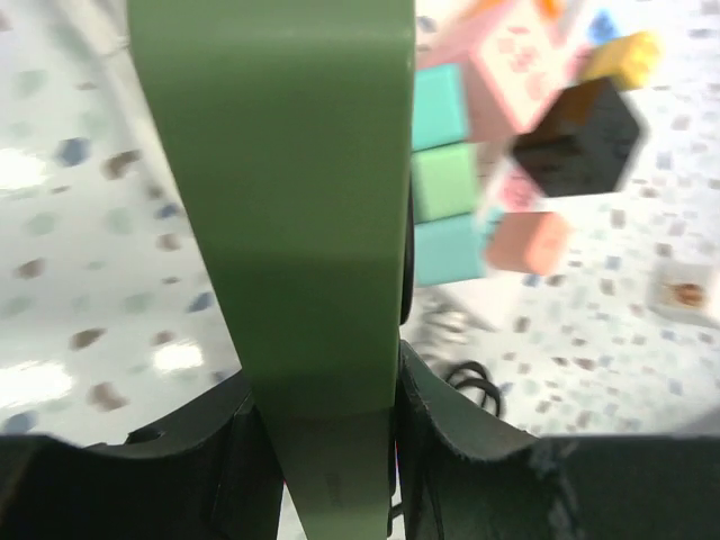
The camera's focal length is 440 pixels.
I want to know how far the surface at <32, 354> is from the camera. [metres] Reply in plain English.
The surface at <32, 354> lies at roughly 0.226 metres from the camera.
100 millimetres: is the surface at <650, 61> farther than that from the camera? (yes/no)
yes
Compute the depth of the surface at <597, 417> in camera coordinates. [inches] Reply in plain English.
From the lens, the surface at <597, 417> is about 18.2 inches away.
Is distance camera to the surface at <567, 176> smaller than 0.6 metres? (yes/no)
yes
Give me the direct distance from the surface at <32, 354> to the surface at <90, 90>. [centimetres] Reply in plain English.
The estimated distance from the surface at <90, 90> to the surface at <32, 354> is 14.2 centimetres.
